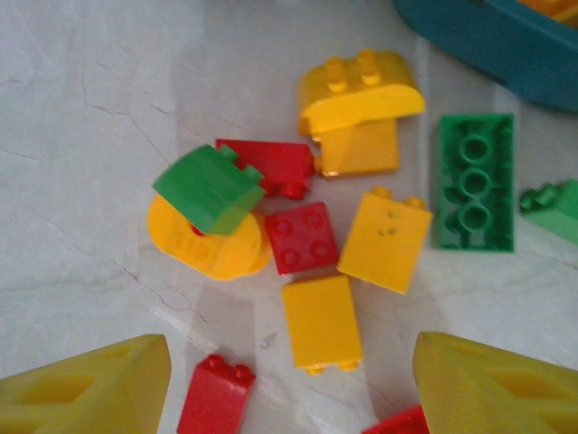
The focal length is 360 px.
Spin the picture a full turn in its own plane. Which side of the yellow block at (322, 320) is the red sloped brick at (215, 394) on then, right or left? -> left
Suppose the red sloped brick at (215, 394) was accidentally set down in the yellow block at (322, 320)'s spot. To return it, should it go right or left in this view? -> left
For someone standing in front of the camera and facing it, is the green plate at (476, 181) to their left or right? -> left
